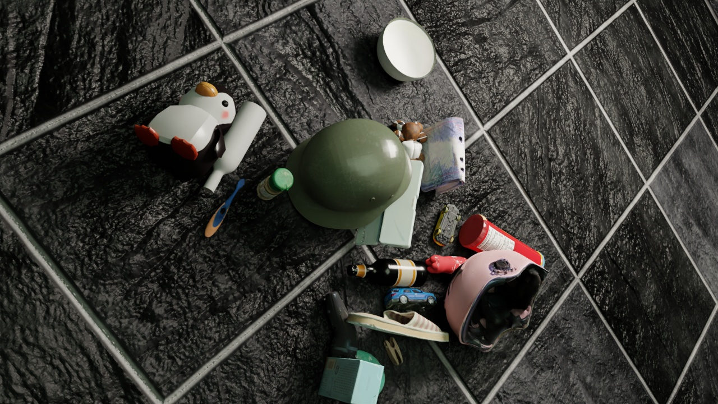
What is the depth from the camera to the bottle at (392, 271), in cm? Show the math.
Edges: (346, 269), (428, 273)
Real size across the line of sight: about 17.7 cm
Apparent size = sqrt((428 - 346)^2 + (273 - 269)^2) = 82 px
Focal length: about 510 px
Depth = focal length * real size / apparent size = 510 * 17.7 / 82 = 110.1 cm
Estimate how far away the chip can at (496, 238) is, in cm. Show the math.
Edges: (460, 227), (545, 262)
Real size across the line of sight: about 22.6 cm
Apparent size = sqrt((545 - 460)^2 + (262 - 227)^2) = 92 px
Depth = focal length * real size / apparent size = 510 * 22.6 / 92 = 125.3 cm
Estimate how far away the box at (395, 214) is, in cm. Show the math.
Edges: (411, 160), (397, 247)
Real size across the line of sight: about 19.1 cm
Apparent size = sqrt((411 - 397)^2 + (247 - 160)^2) = 88 px
Depth = focal length * real size / apparent size = 510 * 19.1 / 88 = 110.7 cm
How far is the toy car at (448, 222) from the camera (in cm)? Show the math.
Edges: (453, 204), (440, 246)
Real size across the line of sight: about 10.4 cm
Apparent size = sqrt((453 - 440)^2 + (246 - 204)^2) = 44 px
Depth = focal length * real size / apparent size = 510 * 10.4 / 44 = 120.5 cm
